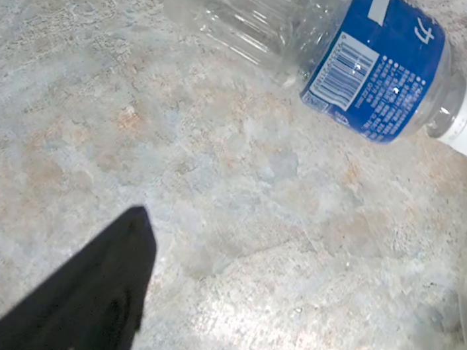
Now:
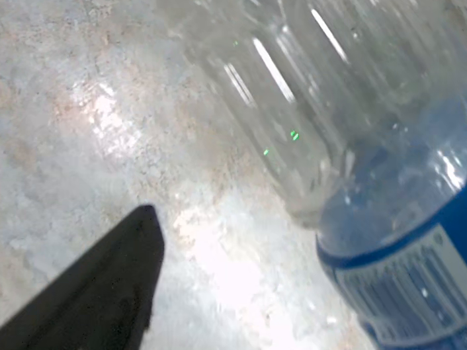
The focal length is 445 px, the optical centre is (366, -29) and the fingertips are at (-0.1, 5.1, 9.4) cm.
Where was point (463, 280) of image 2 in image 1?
[362, 49]
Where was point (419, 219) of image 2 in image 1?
[333, 35]
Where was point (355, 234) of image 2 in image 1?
[310, 64]
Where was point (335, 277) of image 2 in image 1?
[310, 93]
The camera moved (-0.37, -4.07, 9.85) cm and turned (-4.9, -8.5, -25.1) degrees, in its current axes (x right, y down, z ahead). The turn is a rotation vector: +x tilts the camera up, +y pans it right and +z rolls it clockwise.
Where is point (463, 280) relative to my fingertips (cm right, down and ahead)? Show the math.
Same point in image 1: (362, 49)
Lens distortion: small
Corrected for the turn = (362, 49) rotated by (4.9, 8.5, 25.1) degrees = (402, 17)
Disparity in y = 17 − 280 = -263 px
Pixels from centre = 17 − (-29) = 46 px
Depth = (focal length × move down − pixels from centre × move ahead) / disparity = (445 × (-4.07) − 46 × 9.85) / (-263) = (-1811.15 − 453.1) / (-263) = -2264.25 / (-263) = 8.6 cm
Right of the camera ≈ 1.9 cm
Down from the camera ≈ 5.6 cm
From the fingertips = (right, down, depth) − fingertips = (1.9, 5.6, 8.6) − (-0.1, 5.1, 9.4) = (2.0, 0.5, -0.8) cm
Between the fingers? yes
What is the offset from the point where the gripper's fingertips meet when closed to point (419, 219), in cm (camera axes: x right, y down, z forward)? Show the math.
Same point in image 1: (333, 35)
Lens distortion: small
Corrected for the turn = (333, 35) rotated by (4.9, 8.5, 25.1) degrees = (381, -8)
Disparity in y = -8 − 219 = -227 px
Pixels from centre = -8 − (-29) = 21 px
Depth = (focal length × move down − pixels from centre × move ahead) / disparity = (445 × (-4.07) − 21 × 9.85) / (-227) = (-1811.15 − 206.85) / (-227) = -2018 / (-227) = 8.9 cm
Right of the camera ≈ 1.1 cm
Down from the camera ≈ 4.6 cm
From the fingertips = (right, down, depth) − fingertips = (1.1, 4.6, 8.9) − (-0.1, 5.1, 9.4) = (1.2, -0.5, -0.5) cm
Between the fingers? yes
